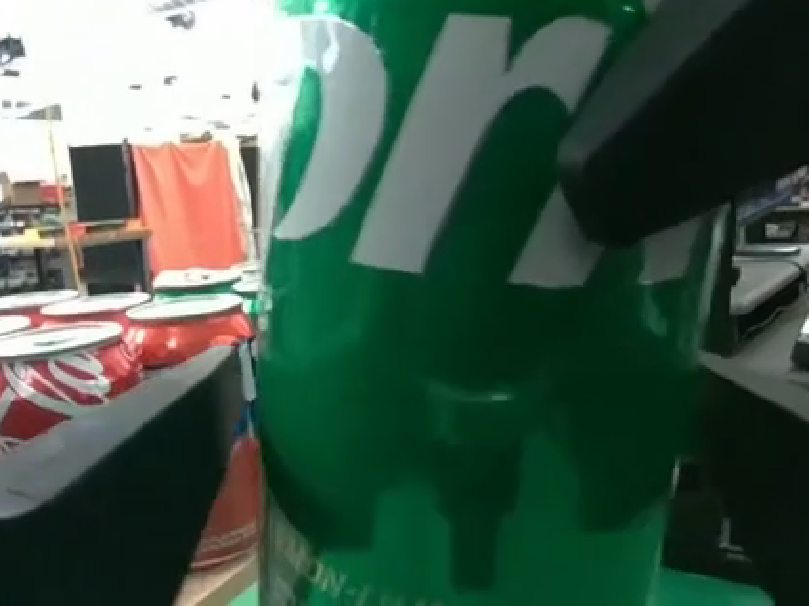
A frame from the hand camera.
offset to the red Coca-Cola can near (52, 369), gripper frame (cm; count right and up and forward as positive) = (-13.8, -5.5, 9.9)
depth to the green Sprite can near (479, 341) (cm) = 7.0
